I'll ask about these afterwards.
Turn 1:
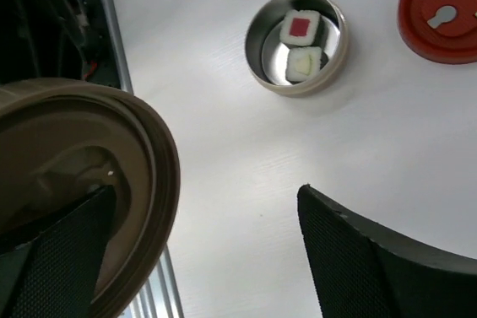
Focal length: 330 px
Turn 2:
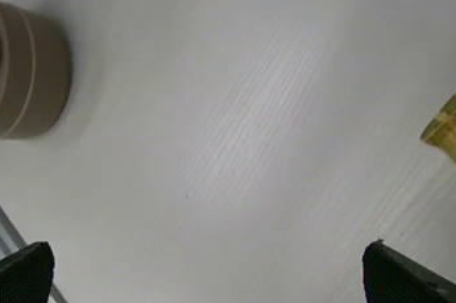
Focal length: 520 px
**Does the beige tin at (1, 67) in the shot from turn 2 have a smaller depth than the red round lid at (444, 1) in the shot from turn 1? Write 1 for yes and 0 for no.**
0

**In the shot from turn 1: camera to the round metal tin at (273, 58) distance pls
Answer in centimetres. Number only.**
42.3

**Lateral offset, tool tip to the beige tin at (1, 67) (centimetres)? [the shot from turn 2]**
left by 16.4

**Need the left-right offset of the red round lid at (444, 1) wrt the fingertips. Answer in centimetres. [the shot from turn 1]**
right by 23.6

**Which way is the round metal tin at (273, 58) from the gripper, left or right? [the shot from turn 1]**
right

